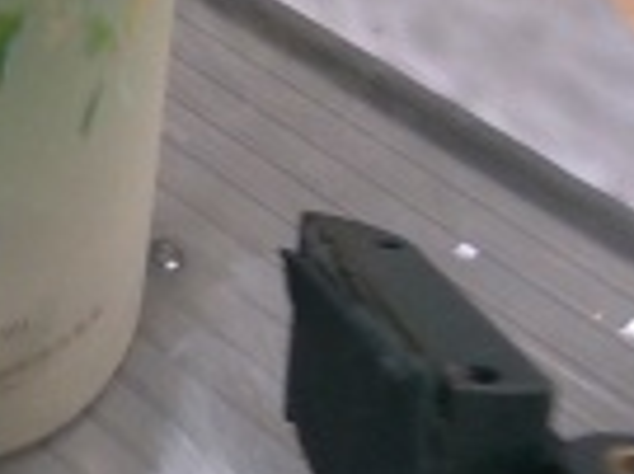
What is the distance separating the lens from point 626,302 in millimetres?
230

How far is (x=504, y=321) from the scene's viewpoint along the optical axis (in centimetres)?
22.3

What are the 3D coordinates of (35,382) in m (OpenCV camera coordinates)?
(-0.045, 0.024, 0.161)

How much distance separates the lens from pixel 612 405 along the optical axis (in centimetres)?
21.8

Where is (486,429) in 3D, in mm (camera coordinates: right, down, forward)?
(12, 14, 80)

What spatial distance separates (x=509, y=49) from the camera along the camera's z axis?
0.751 ft

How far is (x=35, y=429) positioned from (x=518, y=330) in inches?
3.93

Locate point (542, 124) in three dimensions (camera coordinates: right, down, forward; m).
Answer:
(0.046, -0.024, 0.240)

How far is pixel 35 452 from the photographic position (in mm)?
189

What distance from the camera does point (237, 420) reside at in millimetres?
201

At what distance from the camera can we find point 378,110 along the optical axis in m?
0.243

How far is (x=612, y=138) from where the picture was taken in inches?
9.13

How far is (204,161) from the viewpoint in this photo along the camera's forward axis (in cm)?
22.9

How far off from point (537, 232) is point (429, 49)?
0.154 ft
